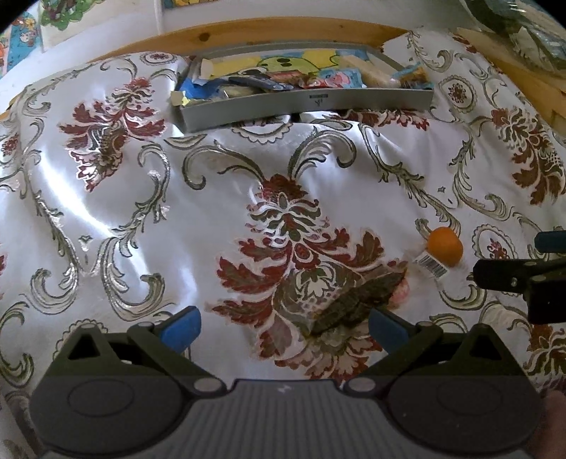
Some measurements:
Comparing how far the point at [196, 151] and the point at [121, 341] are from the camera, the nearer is the point at [121, 341].
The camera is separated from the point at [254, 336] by 17.5 cm.
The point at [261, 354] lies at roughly 16.8 cm from the camera.
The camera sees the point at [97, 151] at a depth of 23.1 cm.
